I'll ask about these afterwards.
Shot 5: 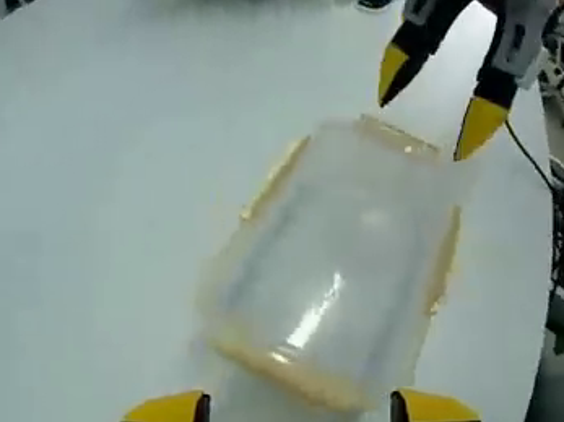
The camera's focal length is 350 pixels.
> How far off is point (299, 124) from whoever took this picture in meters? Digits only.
0.334
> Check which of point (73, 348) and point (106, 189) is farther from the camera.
point (106, 189)
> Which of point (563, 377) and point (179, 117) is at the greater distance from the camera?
point (179, 117)
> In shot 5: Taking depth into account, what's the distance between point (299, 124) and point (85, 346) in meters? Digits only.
0.271
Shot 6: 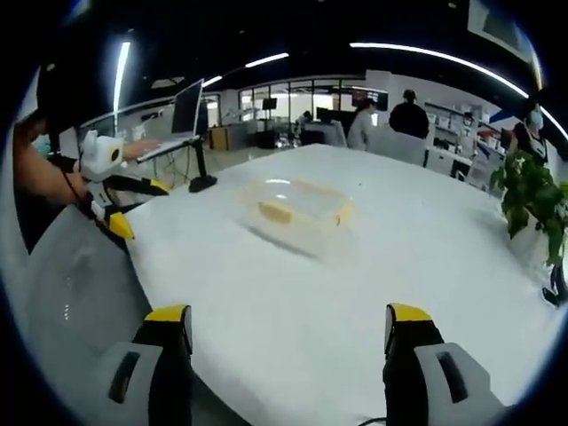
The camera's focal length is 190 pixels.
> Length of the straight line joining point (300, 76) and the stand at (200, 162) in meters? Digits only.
5.455
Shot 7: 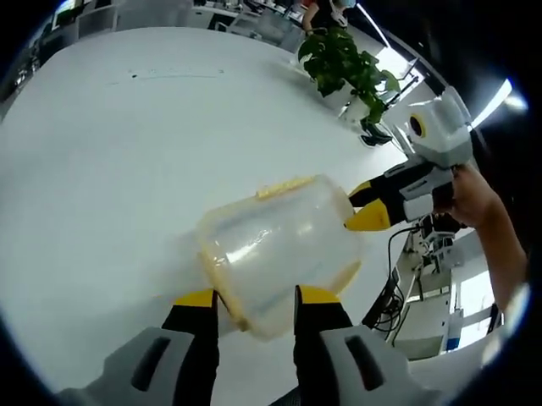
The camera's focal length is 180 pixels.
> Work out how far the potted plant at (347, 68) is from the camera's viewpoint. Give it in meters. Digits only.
0.381
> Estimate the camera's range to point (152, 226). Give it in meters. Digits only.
0.154
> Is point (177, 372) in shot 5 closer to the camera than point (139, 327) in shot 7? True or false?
False.
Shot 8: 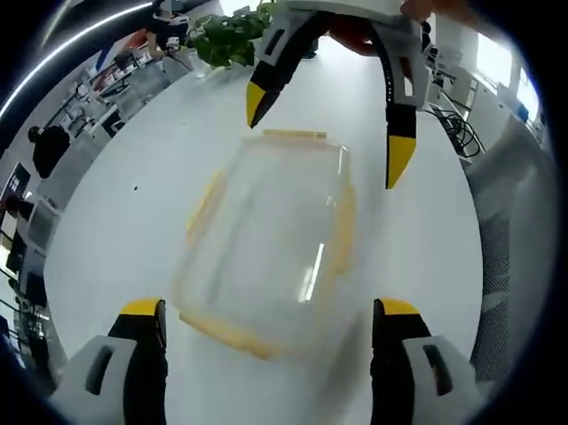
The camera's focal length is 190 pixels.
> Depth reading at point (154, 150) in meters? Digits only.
0.384
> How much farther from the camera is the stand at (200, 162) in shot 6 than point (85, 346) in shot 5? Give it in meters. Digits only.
0.669
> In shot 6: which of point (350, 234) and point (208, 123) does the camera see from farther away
point (208, 123)
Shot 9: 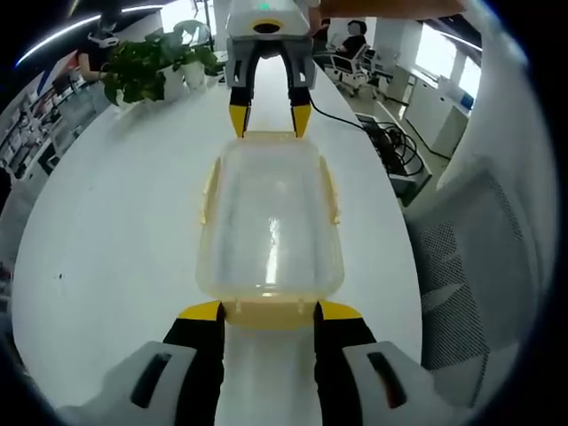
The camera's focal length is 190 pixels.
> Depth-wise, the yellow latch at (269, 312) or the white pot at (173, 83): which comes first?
yellow latch
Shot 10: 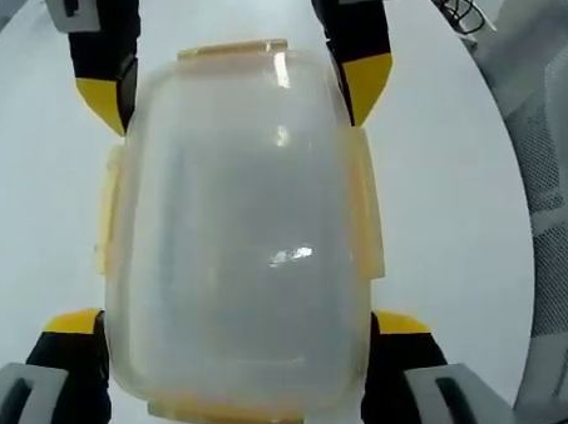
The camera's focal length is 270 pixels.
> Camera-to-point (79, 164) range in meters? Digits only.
0.198
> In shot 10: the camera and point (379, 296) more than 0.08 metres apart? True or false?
True.
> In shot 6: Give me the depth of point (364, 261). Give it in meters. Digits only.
0.277
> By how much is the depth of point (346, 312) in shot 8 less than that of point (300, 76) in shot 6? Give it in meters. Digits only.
4.327
